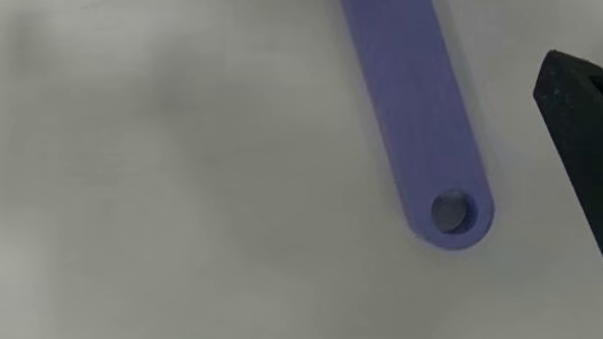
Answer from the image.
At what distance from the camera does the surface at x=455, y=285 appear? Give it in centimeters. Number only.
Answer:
17.0
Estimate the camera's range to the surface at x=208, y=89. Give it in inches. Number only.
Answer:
6.4
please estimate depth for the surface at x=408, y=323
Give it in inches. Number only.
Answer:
6.7
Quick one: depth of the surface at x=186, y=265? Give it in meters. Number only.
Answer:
0.163
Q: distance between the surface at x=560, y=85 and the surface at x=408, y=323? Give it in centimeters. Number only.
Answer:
7.0
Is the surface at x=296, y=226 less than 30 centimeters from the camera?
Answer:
yes
